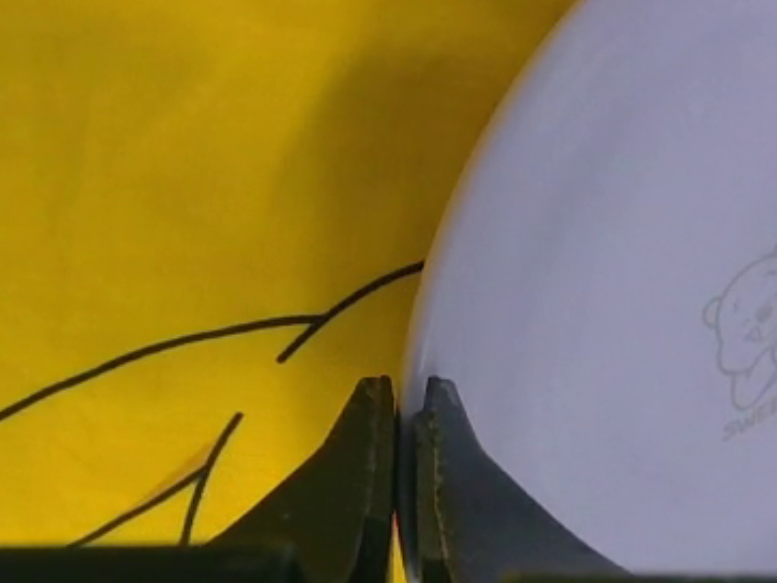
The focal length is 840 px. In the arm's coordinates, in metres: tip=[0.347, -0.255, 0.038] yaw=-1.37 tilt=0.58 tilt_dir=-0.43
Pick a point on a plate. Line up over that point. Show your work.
Plate: at (775, 249)
Where the gripper would land: (373, 355)
Offset right in the image ≈ 0.088 m
Offset up in the image ≈ 0.013 m
Image right, in the arm's axes = (cos(yaw), sin(yaw)) = (cos(-1.37), sin(-1.37)) = (0.199, -0.980)
Image up, in the arm's axes = (-sin(yaw), cos(yaw)) = (0.980, 0.199)
Move = offset right × image right + offset up × image up = 0.088 × (0.199, -0.980) + 0.013 × (0.980, 0.199) = (0.030, -0.084) m
Goal = tip + move = (0.347, -0.255) + (0.030, -0.084) = (0.377, -0.339) m
Distance to move = √(0.030² + (-0.084)²) = 0.089 m
Already lined up (within 0.02 m)? 0.089 ≥ 0.02, so no
